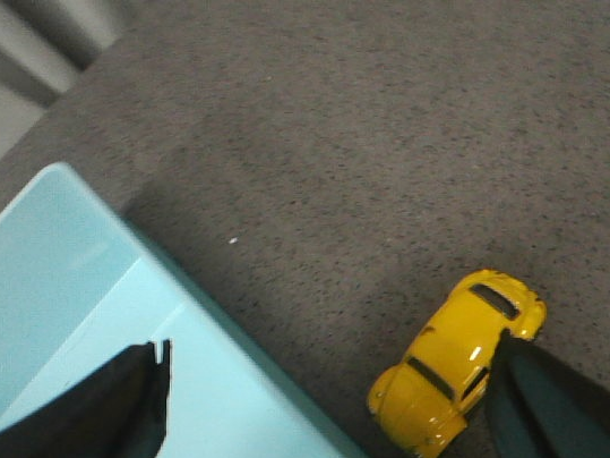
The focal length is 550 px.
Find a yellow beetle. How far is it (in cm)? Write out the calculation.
Position in the image: (419, 399)
Edges: (391, 438), (522, 283)
Apparent size = √((522 - 391)² + (438 - 283)²) = 203 px
True size ≈ 10.3 cm
Depth = focal length · true size / apparent size = 550 · 10.3 / 203 = 27.9 cm
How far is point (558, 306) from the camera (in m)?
0.298
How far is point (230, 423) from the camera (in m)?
0.331
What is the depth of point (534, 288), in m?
0.306
